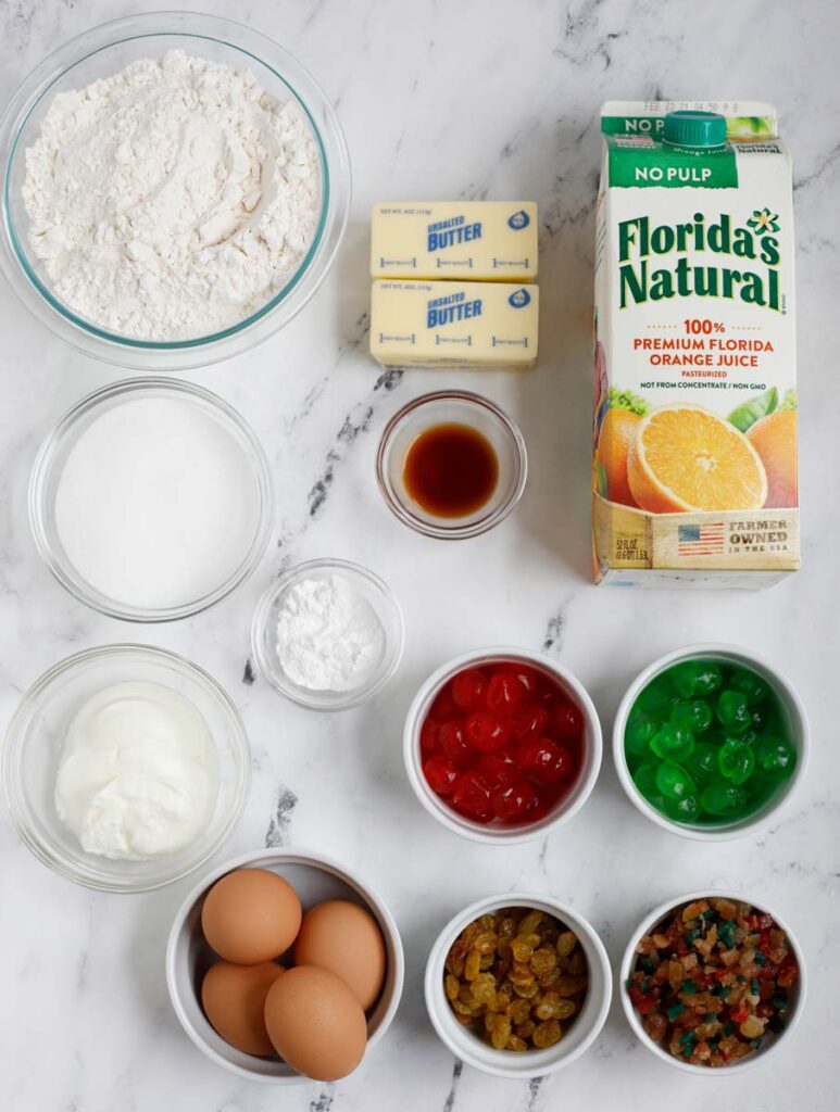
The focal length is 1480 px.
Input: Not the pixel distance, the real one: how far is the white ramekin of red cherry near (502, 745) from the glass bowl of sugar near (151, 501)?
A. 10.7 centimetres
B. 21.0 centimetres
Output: B.
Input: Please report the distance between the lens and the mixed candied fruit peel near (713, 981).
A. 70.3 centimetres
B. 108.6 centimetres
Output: A.
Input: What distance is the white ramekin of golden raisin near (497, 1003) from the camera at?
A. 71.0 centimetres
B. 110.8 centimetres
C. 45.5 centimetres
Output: A.
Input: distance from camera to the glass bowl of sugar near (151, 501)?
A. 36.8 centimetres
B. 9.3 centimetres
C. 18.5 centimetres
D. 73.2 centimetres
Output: D.
